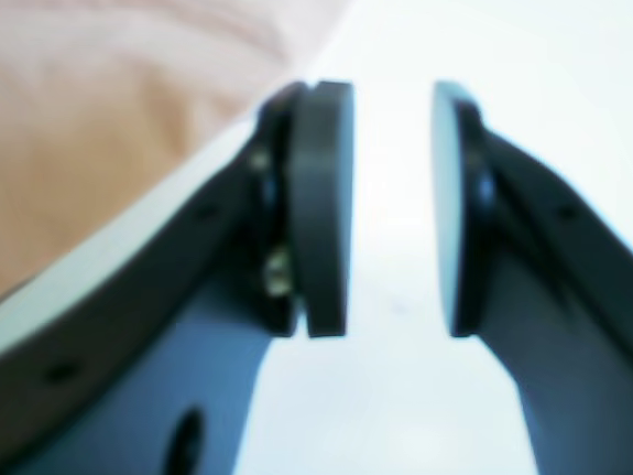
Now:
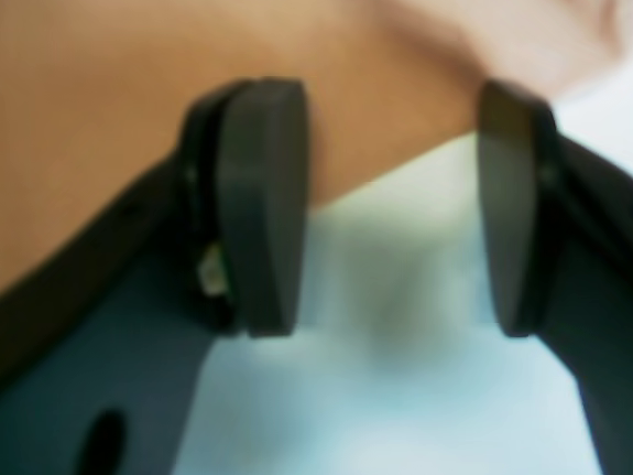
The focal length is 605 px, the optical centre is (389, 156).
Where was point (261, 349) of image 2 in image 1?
hidden
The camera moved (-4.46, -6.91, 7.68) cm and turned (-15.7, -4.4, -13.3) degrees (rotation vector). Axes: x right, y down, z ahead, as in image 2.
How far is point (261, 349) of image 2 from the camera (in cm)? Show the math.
Same point in image 1: hidden, so can't triangulate
Depth by eye ≈ 12.2 cm
